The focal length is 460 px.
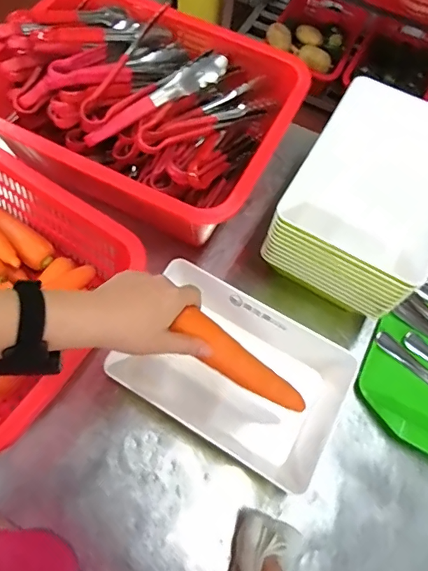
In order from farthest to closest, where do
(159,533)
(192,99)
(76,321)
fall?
1. (192,99)
2. (159,533)
3. (76,321)

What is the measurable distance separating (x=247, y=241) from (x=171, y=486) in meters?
0.374

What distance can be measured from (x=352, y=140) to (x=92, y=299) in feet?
1.464

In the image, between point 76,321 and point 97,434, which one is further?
point 97,434

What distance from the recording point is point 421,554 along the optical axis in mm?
637

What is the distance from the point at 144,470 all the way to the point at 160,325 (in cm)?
28.4

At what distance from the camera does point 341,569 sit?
2.064 feet

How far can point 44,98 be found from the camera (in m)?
0.672

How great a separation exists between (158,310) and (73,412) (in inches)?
11.96

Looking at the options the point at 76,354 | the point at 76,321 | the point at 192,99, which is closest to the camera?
the point at 76,321

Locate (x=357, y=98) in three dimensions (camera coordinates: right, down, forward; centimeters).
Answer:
(20.7, -27.2, 65.3)

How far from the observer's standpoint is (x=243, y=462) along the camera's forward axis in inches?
25.35

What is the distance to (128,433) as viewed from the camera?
0.652 metres

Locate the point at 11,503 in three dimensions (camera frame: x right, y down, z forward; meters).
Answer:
(-0.268, 0.282, 0.623)

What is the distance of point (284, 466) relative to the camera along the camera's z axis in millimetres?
631

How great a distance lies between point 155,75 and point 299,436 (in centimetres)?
55.2

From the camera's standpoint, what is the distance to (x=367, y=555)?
63.3 centimetres

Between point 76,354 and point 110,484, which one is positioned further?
point 110,484

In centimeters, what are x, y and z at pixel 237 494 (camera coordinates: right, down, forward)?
(2.8, 27.0, 64.3)

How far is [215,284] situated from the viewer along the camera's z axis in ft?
2.202

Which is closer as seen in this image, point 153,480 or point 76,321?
point 76,321

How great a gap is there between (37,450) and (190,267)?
1.078ft

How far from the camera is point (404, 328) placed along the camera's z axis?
0.727 meters
